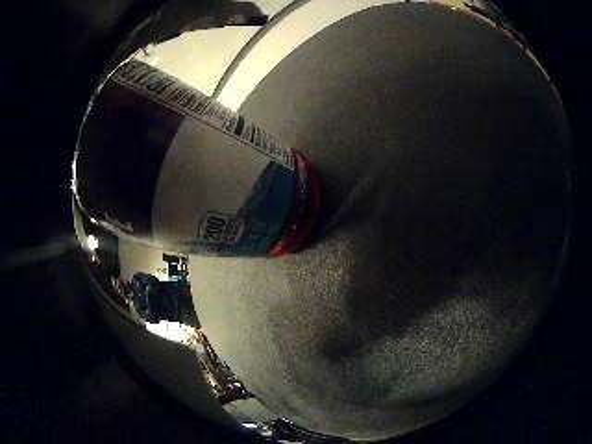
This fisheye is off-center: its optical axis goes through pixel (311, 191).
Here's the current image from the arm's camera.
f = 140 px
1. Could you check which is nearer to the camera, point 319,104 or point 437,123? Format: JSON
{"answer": "point 437,123"}
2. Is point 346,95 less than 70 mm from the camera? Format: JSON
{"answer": false}
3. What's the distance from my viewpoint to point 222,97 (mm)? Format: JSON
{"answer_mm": 523}
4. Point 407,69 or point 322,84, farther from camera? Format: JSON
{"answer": "point 322,84"}
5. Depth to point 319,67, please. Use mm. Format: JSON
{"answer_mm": 173}
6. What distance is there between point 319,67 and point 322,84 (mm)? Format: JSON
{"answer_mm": 66}
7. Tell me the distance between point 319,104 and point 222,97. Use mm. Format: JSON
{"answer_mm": 715}
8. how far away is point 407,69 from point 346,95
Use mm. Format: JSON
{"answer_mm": 60}
